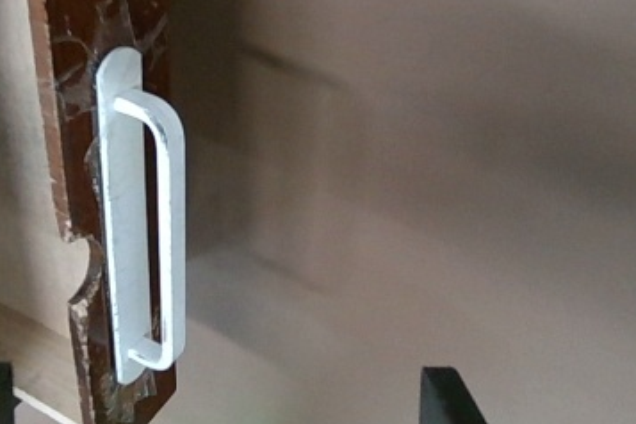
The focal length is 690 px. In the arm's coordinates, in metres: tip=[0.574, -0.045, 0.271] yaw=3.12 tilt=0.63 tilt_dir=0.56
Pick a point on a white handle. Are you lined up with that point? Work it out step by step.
White handle: pixel (127, 109)
Spot straight below the gripper: (502, 7)
Offset right in the picture ~ -0.129 m
Offset up in the picture ~ -0.024 m
Picture right, in the arm's axes = (cos(yaw), sin(yaw)) = (cos(3.12), sin(3.12)) = (-1.000, 0.022)
Picture up, in the arm's axes = (-sin(yaw), cos(yaw)) = (-0.022, -1.000)
Move = offset right * picture right + offset up * picture up = -0.129 * (-1.000, 0.022) + (-0.024) * (-0.022, -1.000) = (0.130, 0.021) m
Target = tip + move = (0.574, -0.045) + (0.130, 0.021) = (0.704, -0.024) m
Length of the move = sqrt(0.130**2 + 0.021**2) = 0.132 m
Lined up (within 0.02 m)? 0.132 >= 0.02, so no
